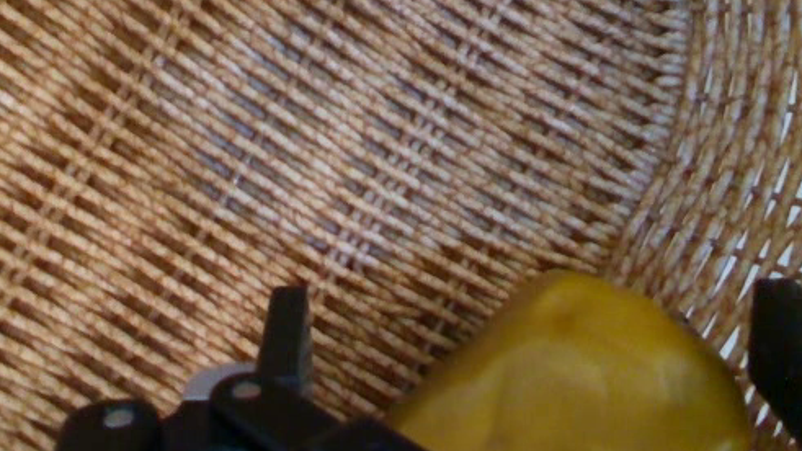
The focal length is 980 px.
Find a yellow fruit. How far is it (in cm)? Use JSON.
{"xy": [577, 389], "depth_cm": 17.4}
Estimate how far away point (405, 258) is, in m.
0.223
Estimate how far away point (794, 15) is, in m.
0.221
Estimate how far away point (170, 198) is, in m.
0.216
